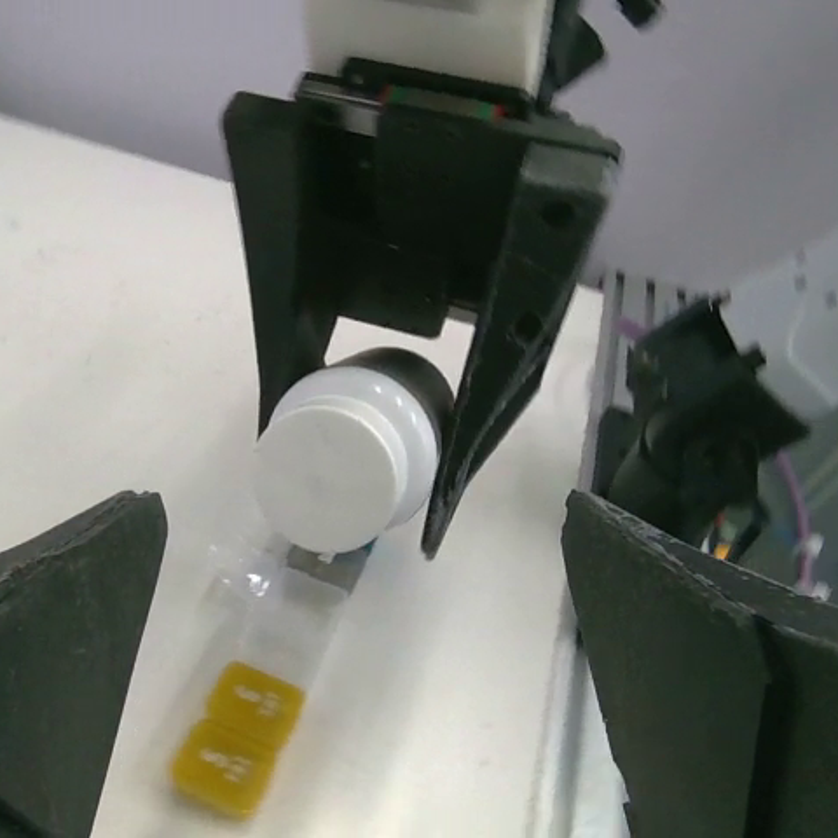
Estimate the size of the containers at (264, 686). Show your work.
Actual size ~ 12.6 cm
Opposite edges: (205, 805), (326, 563)
Apparent size = sqrt((326 - 205)**2 + (805 - 563)**2) = 271 px
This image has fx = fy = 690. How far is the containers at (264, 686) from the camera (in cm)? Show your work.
Depth = focal length * actual size / apparent size = 690 * 12.6 / 271 = 32.1 cm
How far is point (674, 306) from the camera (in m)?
0.629
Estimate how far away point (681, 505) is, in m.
0.376
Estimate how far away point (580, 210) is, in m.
0.158
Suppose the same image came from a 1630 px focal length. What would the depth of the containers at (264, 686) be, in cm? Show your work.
Depth = focal length * actual size / apparent size = 1630 * 12.6 / 271 = 75.8 cm
